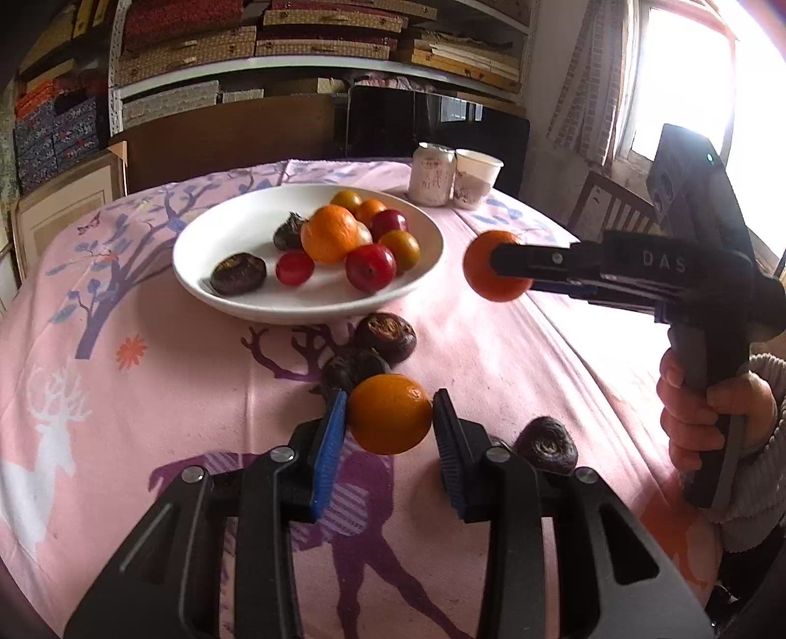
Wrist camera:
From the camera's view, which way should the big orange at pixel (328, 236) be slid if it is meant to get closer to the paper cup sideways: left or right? right
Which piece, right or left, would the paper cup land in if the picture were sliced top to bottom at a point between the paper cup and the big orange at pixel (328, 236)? right
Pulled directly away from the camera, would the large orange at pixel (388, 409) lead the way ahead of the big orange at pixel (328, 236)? no
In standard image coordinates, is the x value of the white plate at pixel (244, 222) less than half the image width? yes
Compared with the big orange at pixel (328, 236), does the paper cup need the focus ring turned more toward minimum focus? no
